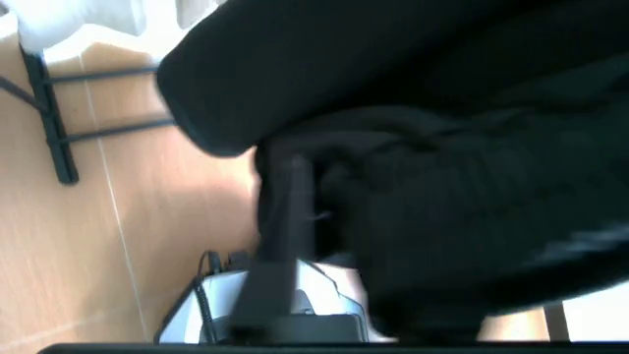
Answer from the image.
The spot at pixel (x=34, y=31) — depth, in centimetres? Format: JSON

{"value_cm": 76.7}

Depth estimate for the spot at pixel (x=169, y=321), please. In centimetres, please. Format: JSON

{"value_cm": 73.9}

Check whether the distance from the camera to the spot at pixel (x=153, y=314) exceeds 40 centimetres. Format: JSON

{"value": true}

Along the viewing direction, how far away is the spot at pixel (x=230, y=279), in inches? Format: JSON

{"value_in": 30.8}

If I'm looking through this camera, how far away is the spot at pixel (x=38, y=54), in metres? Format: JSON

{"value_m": 0.862}

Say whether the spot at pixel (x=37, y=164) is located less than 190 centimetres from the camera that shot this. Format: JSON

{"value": true}

